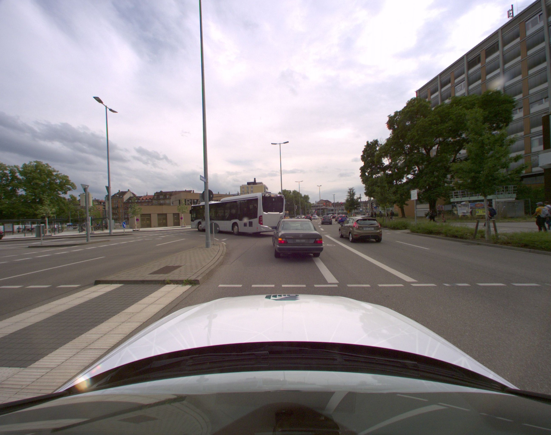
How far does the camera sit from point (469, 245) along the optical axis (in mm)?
9703

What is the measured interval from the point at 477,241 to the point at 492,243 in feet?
2.68

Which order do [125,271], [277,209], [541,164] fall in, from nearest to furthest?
[125,271] → [277,209] → [541,164]

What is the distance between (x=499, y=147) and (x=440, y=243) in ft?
16.6

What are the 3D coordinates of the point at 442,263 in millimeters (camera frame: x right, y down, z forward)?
(4980, 1410, 6281)

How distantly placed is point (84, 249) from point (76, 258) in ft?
9.71

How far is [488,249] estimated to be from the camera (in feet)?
27.6

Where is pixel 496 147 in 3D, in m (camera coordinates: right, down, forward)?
(10.07, -3.13, 9.56)

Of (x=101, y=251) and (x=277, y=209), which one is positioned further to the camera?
(x=277, y=209)

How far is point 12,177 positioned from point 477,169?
335 ft

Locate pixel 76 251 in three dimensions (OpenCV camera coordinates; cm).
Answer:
(-991, 169, 1006)

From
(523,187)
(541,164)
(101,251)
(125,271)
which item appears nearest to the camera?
(125,271)

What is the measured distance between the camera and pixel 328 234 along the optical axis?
16206 mm

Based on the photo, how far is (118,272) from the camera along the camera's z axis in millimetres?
5276

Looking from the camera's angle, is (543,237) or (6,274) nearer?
(6,274)

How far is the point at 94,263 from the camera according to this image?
701 centimetres

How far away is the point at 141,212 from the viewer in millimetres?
41207

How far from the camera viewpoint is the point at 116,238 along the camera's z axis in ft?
55.1

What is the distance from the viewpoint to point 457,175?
11.1m

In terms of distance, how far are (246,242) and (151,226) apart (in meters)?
38.6

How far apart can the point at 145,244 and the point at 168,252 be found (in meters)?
4.26

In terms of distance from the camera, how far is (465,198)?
24.2 metres

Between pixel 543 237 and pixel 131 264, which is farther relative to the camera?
pixel 543 237
